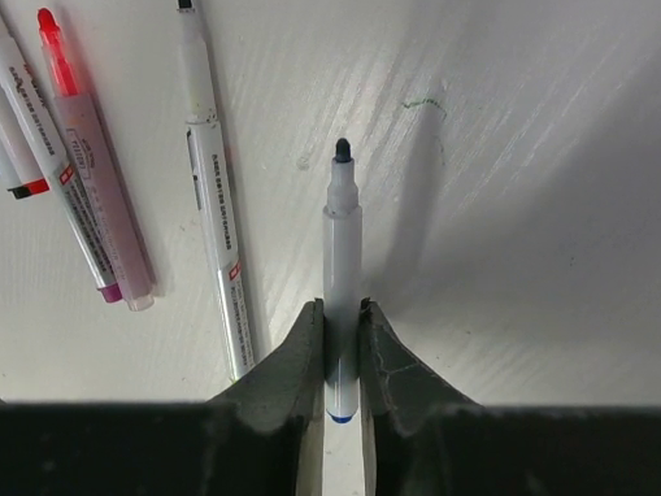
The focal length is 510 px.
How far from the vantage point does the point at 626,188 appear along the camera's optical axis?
0.342ft

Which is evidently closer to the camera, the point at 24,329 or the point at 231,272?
the point at 231,272

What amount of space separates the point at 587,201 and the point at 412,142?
0.138 ft

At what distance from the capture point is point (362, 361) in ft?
0.404

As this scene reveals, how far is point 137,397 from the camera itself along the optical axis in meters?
0.245

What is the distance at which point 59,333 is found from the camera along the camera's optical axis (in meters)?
0.253

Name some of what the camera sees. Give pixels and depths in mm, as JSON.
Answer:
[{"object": "white pen barrel", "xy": [342, 236], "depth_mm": 120}]

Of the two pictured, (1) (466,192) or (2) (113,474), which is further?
(1) (466,192)

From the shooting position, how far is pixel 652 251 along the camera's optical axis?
4.21 inches

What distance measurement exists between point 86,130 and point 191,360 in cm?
9.6

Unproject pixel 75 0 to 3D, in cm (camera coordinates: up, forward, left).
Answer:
(7.4, 15.4, 7.6)

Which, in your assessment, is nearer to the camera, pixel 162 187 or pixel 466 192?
pixel 466 192

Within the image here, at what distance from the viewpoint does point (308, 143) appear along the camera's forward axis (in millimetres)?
137

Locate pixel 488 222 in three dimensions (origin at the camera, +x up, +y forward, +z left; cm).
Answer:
(0.6, 12.2, -3.9)

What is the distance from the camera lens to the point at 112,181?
178mm

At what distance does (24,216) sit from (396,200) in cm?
17.3

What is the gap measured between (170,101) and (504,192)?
0.330ft

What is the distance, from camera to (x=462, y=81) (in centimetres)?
11.1
